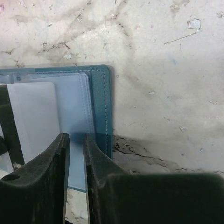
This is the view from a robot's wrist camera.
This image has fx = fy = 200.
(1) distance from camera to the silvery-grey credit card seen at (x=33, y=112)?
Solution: 15.2cm
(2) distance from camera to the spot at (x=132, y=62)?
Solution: 13.2cm
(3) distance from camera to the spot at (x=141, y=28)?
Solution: 12.6cm
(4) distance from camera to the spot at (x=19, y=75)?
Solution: 15.9cm
